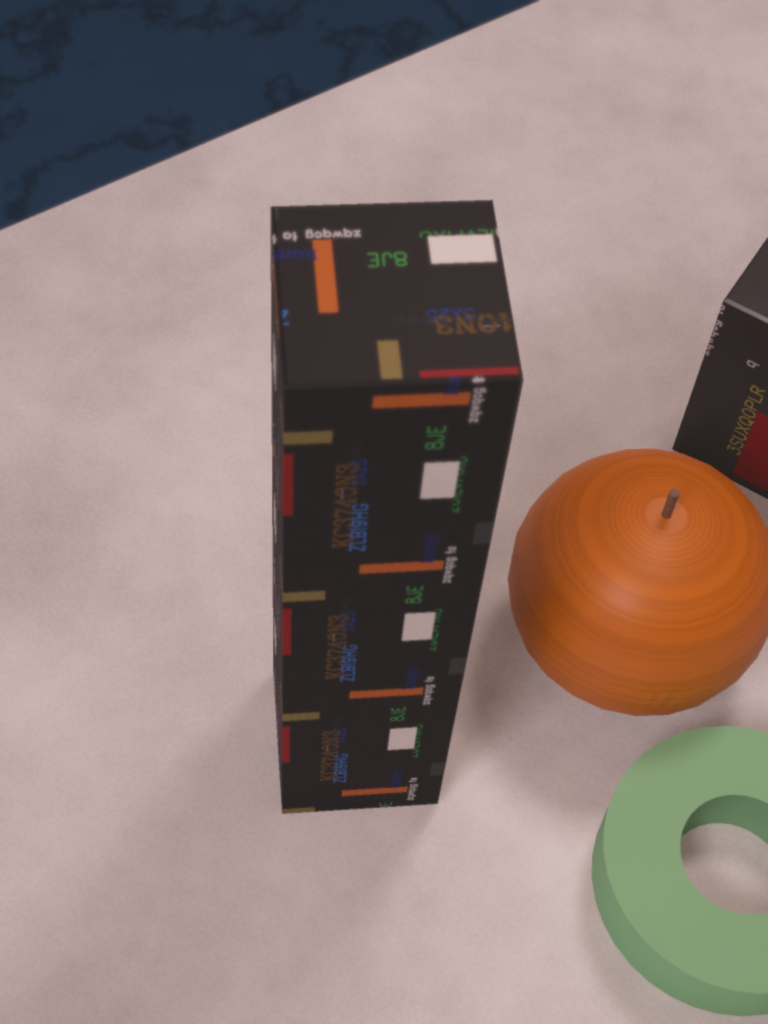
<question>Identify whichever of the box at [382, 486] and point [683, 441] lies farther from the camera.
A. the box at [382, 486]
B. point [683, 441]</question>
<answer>B</answer>
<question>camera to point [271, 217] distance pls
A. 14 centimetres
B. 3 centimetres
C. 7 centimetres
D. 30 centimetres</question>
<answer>D</answer>
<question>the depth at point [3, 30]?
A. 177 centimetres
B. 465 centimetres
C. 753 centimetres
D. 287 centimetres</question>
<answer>A</answer>
